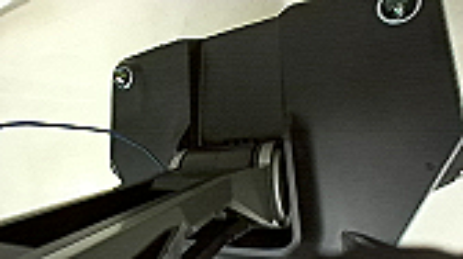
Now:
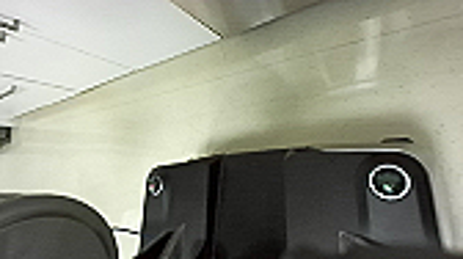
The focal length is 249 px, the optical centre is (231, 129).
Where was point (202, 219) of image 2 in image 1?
[185, 100]
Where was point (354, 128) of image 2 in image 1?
hidden
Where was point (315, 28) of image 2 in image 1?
out of view
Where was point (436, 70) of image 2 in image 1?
out of view
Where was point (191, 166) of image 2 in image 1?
[166, 51]
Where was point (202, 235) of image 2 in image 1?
[185, 119]
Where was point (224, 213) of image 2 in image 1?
[209, 96]
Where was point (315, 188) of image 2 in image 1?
[316, 33]
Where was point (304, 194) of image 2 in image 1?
[304, 42]
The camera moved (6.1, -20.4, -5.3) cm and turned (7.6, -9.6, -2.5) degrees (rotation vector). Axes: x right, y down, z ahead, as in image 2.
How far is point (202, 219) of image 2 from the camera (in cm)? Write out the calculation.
In image 1: (185, 100)
Lens distortion: small
Corrected for the turn = (185, 100) rotated by (-7.6, 9.6, 2.5) degrees = (228, 132)
Disparity in y = 132 − 219 = -87 px
Pixels from centre = 132 − 129 = 3 px
Depth = (focal length × move down − pixels from centre × move ahead) ÷ disparity = (249 × (-20.4) − 3 × (-5.3)) ÷ (-87) = (-5079.6 − (-15.9)) ÷ (-87) = -5063.7 ÷ (-87) = 58.2 cm
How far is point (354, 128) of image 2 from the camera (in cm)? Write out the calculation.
In image 1: hidden, so can't triangulate
Estimated depth ≈ 69.3 cm
